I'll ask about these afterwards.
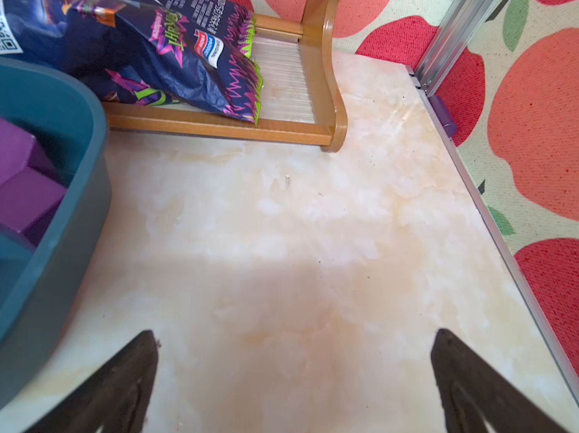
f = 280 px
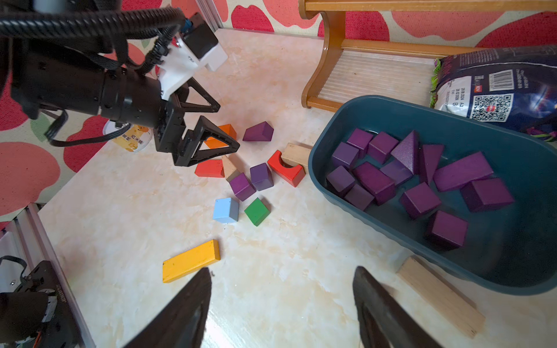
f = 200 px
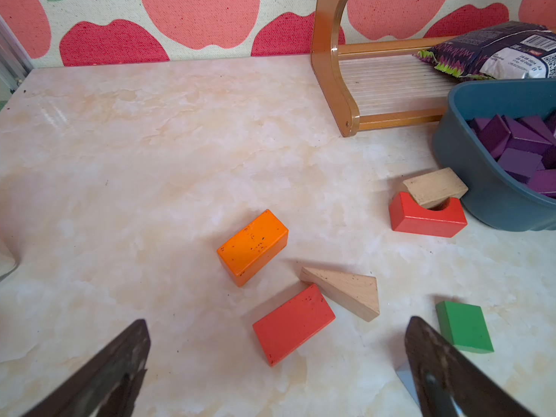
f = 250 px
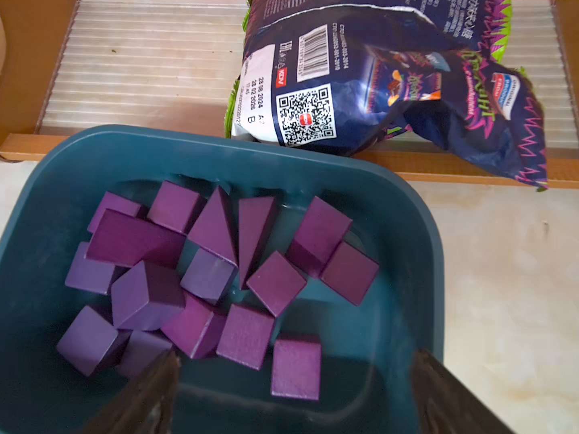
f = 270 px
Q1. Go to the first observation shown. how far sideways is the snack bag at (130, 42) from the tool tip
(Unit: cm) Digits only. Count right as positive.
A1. -10.5

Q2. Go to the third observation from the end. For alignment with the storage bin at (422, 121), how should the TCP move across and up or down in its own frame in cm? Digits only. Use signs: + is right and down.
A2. [19.3, -2.1]

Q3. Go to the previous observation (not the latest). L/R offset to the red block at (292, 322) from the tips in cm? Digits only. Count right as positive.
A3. 1.4

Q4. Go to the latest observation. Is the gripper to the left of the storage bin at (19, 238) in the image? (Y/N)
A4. N

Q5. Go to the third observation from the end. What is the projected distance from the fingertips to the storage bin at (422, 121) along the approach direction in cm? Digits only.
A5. 20.5

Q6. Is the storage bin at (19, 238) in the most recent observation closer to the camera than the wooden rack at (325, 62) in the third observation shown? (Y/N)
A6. Y

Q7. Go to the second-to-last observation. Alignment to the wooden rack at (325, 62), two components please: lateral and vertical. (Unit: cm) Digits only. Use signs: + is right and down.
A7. [7.5, -7.1]

